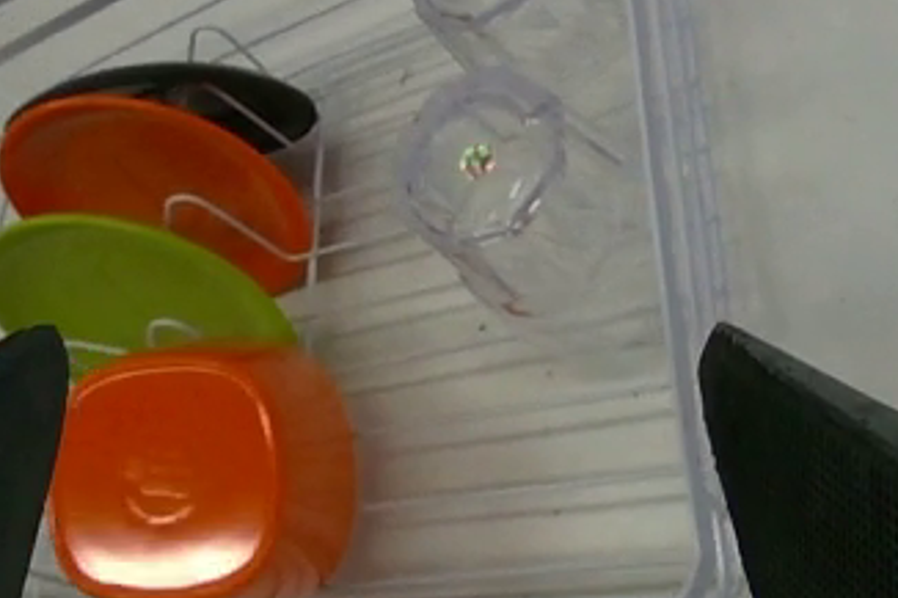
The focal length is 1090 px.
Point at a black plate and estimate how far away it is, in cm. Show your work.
Position in the image: (177, 84)
Endpoints: (58, 85), (315, 118)
Apparent size = √((315 - 58)² + (118 - 85)²) = 259 px
Real size ≈ 12.3 cm
Depth = focal length · real size / apparent size = 1090 · 12.3 / 259 = 51.8 cm
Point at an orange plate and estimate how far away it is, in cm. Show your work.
Position in the image: (97, 152)
Endpoints: (4, 132), (309, 226)
Apparent size = √((309 - 4)² + (226 - 132)²) = 319 px
Real size ≈ 14.4 cm
Depth = focal length · real size / apparent size = 1090 · 14.4 / 319 = 49.2 cm
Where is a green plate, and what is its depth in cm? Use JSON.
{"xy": [97, 276], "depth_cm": 46.6}
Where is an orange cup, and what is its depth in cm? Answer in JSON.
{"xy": [207, 469], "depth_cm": 36.8}
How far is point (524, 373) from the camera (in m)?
0.44
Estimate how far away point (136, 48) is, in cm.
71.5
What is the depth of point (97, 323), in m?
0.49
